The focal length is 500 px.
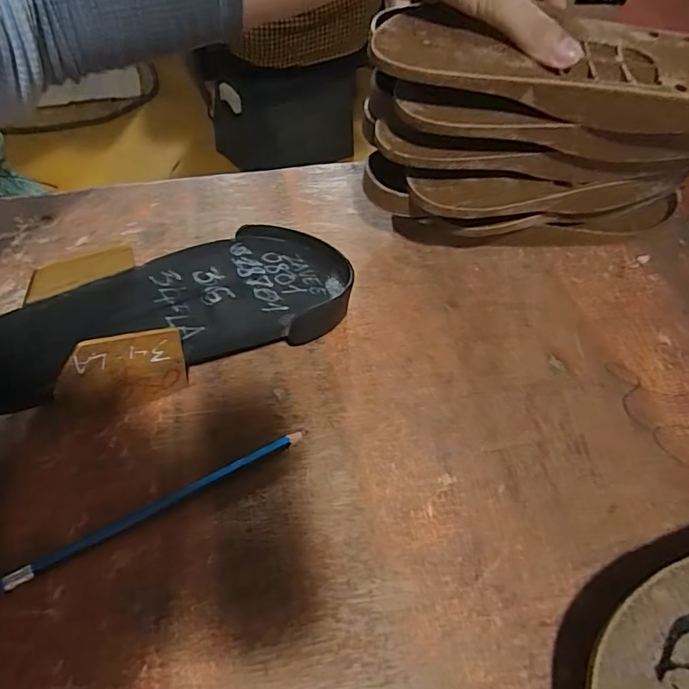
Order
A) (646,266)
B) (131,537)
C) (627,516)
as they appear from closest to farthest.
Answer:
(131,537)
(627,516)
(646,266)

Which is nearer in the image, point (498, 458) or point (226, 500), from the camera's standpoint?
point (226, 500)

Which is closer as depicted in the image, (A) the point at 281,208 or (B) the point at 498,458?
(B) the point at 498,458

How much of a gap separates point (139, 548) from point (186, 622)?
45 millimetres

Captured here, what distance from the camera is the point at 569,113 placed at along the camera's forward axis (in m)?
0.313

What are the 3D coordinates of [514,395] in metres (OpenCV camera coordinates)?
(0.102, 0.032, 0.317)

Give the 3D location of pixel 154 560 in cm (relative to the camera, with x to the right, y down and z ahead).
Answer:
(-9.8, 11.2, 24.4)

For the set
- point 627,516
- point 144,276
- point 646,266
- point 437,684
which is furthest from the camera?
point 646,266

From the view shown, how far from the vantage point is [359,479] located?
0.909 feet

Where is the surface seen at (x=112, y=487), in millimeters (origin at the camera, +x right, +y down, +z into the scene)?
(-131, 81, 265)

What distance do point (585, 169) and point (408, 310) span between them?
150 mm

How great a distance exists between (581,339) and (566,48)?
17.5cm

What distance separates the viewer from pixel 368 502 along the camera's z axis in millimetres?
270

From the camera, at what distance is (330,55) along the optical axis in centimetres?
106.6

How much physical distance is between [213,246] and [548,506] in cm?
26.5

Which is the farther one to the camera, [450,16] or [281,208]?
[281,208]

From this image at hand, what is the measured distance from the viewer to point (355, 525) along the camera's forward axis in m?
0.262

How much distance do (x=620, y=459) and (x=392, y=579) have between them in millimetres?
150

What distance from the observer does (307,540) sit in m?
0.256

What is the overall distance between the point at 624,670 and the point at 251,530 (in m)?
0.171

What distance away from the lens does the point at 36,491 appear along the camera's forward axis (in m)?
0.260

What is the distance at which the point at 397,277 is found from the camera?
1.213 feet

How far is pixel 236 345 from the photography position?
11.60 inches
